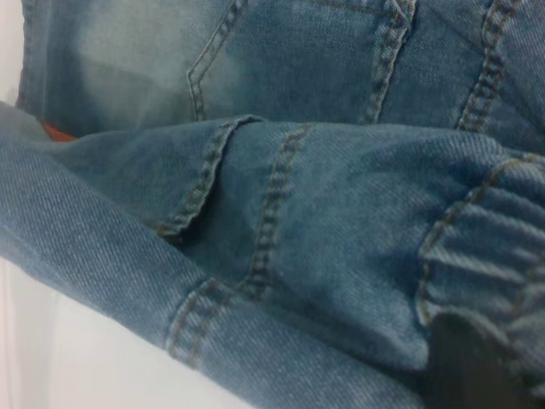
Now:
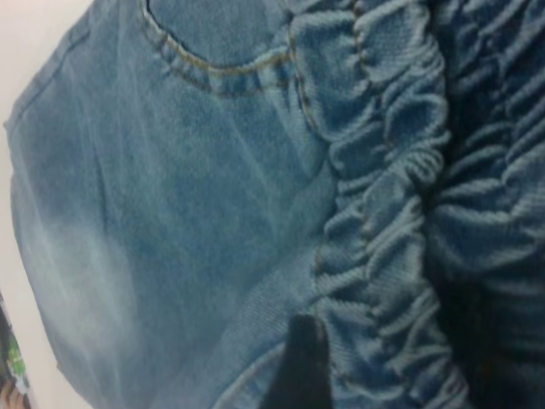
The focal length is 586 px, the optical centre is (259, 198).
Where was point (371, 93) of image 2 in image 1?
out of view
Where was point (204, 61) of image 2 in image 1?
out of view
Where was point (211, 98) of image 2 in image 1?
out of view
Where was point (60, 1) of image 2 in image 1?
out of view
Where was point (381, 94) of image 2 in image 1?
out of view
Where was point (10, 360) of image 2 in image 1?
out of view
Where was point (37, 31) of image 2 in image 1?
out of view
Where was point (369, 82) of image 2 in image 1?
out of view
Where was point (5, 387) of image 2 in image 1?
out of view
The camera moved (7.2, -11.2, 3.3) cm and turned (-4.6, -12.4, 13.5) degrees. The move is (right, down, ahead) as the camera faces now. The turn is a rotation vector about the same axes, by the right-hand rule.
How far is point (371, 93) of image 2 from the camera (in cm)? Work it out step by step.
In image 1: out of view, so can't triangulate
Estimated depth ≈ 15.6 cm
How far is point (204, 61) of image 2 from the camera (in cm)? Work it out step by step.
In image 1: out of view, so can't triangulate
Estimated depth ≈ 21.3 cm
